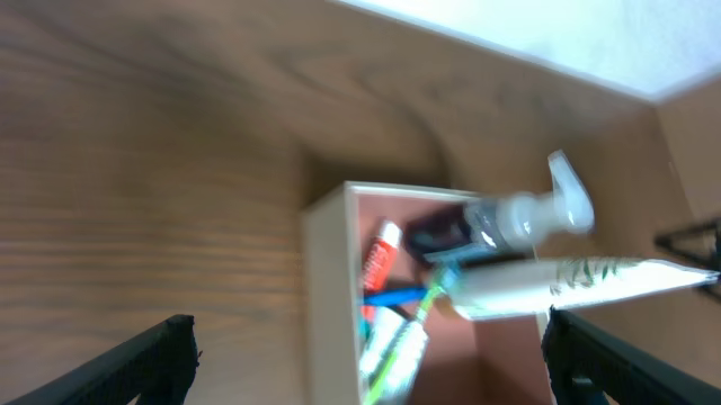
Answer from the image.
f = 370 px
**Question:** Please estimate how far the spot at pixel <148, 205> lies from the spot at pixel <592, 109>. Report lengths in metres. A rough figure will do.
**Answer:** roughly 0.72 m

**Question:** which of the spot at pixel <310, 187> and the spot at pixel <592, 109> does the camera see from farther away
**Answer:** the spot at pixel <592, 109>

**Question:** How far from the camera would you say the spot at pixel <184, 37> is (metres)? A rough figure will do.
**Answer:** roughly 0.33 m

